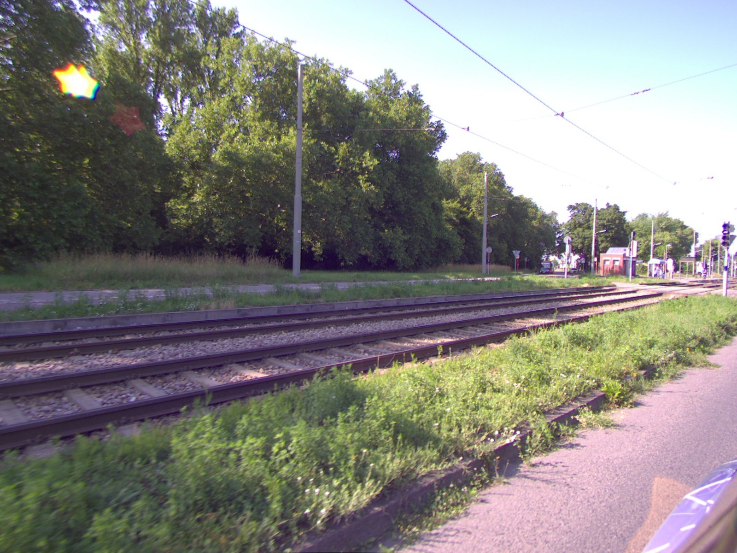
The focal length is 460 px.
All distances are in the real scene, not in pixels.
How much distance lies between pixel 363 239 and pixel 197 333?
112 ft

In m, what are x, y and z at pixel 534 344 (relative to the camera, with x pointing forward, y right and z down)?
(7.36, 2.57, 1.01)

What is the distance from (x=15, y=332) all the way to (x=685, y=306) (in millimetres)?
16458

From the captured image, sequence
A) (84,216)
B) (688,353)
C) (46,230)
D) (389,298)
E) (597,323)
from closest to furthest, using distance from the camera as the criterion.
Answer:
(688,353)
(597,323)
(389,298)
(46,230)
(84,216)

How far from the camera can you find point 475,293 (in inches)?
755

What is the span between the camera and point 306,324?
924 cm

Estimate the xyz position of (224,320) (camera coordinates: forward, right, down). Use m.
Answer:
(9.47, -3.05, 0.89)

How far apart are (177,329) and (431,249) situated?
4628 centimetres

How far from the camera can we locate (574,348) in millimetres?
7078

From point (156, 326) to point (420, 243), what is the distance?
1718 inches

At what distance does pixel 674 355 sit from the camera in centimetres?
784

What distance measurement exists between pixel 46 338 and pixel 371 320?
646 centimetres

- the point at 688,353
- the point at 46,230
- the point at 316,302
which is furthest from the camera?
the point at 46,230

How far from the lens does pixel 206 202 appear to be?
124ft

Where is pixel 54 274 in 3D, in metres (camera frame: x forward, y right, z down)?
(14.73, -10.65, -0.06)

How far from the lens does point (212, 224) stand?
37.9 metres

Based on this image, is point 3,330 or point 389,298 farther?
point 389,298

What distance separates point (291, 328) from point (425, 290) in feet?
30.9

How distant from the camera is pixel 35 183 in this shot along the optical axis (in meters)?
19.9

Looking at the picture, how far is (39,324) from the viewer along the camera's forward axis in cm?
758

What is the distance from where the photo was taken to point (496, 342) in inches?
335

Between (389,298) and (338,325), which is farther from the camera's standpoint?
(389,298)

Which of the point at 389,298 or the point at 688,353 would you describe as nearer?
the point at 688,353
